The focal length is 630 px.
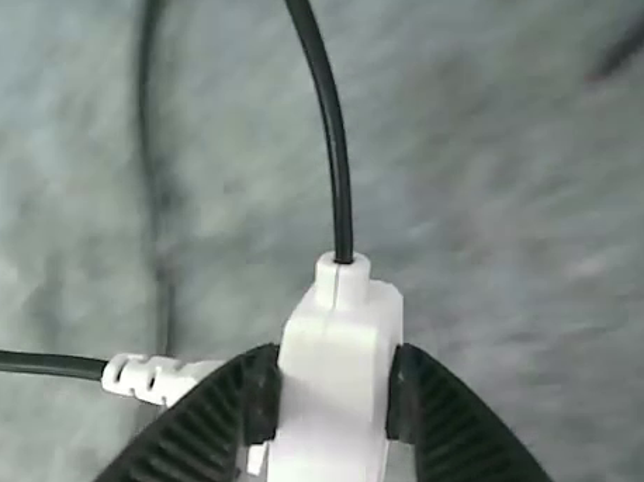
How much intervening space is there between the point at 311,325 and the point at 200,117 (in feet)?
0.211

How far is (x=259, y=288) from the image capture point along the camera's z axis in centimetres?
16.8

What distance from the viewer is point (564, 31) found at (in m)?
0.149

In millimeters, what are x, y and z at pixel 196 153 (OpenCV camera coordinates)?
(-31, -21, 161)

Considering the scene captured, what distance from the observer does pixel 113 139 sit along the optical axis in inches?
6.35

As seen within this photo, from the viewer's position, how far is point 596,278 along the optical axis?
6.38 inches

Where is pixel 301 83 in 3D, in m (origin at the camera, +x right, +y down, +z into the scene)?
(-0.005, -0.038, 0.156)

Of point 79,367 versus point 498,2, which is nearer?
point 498,2

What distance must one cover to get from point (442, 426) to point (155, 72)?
107mm

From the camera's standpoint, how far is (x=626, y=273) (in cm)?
16.1

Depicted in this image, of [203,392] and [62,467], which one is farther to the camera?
[62,467]

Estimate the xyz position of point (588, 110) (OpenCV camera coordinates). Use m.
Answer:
(0.065, -0.032, 0.153)

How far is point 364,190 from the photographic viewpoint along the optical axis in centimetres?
16.0

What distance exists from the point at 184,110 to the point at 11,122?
4.2 centimetres

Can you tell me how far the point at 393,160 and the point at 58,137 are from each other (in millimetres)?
82

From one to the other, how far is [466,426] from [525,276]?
2.80 inches

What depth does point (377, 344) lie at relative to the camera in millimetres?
122

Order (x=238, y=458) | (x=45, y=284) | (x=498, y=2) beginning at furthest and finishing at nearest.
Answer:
1. (x=45, y=284)
2. (x=498, y=2)
3. (x=238, y=458)

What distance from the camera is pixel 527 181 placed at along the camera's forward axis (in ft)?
0.517

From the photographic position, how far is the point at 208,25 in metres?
0.154

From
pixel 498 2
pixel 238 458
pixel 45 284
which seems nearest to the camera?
pixel 238 458

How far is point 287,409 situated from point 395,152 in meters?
0.069

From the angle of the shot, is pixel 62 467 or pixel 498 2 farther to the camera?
pixel 62 467
